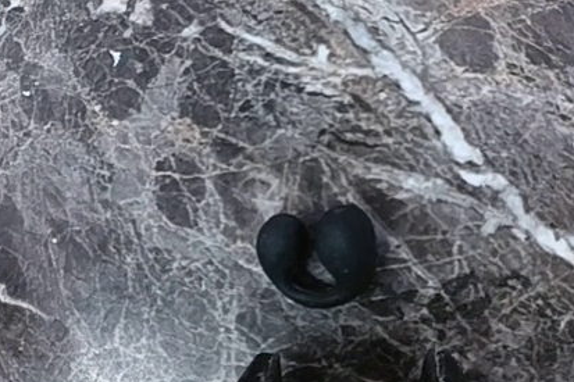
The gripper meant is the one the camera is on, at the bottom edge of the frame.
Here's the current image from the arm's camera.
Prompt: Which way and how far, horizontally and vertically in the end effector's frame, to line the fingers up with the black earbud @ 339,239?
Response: 2 mm left, 26 mm up

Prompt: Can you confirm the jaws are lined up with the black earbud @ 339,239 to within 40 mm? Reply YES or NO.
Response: YES

